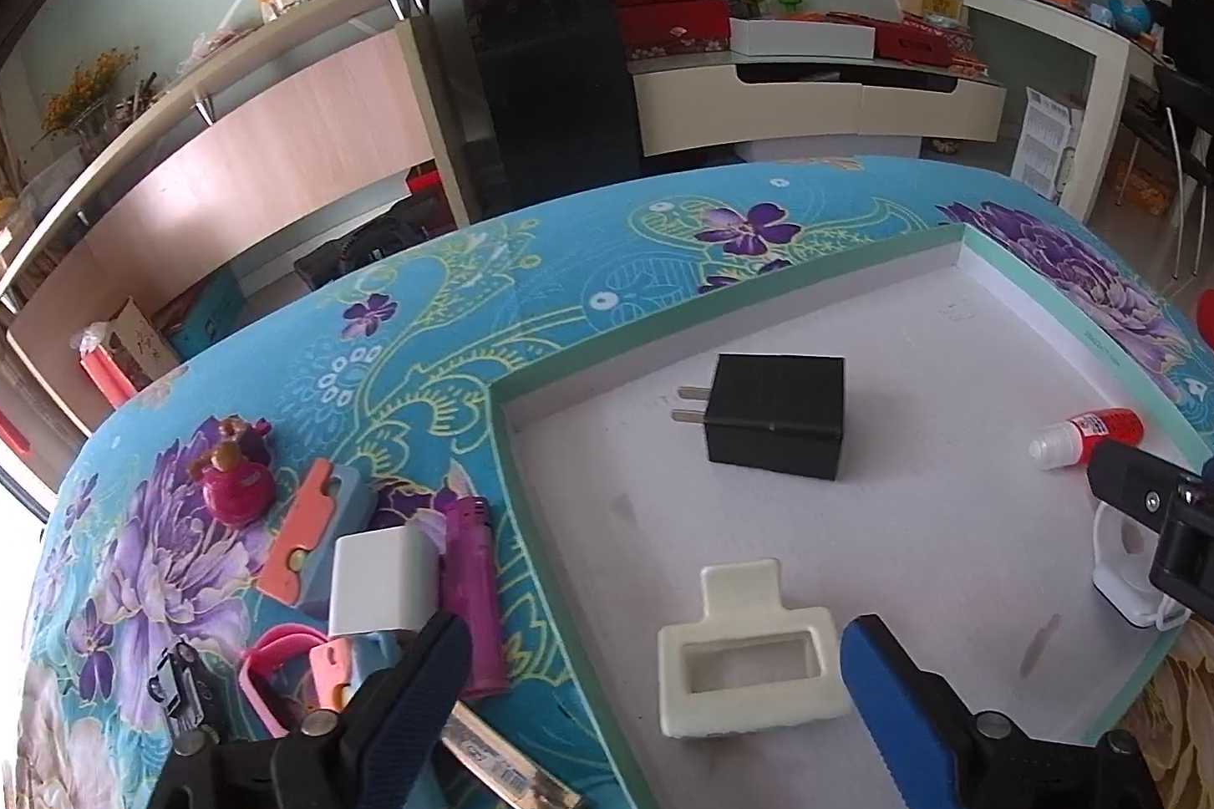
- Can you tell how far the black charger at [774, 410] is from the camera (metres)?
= 0.178
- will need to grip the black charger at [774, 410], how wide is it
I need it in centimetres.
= 4.4
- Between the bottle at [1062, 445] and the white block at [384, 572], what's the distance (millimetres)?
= 278
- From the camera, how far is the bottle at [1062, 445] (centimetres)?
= 16.8
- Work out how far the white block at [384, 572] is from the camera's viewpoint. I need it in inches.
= 6.6
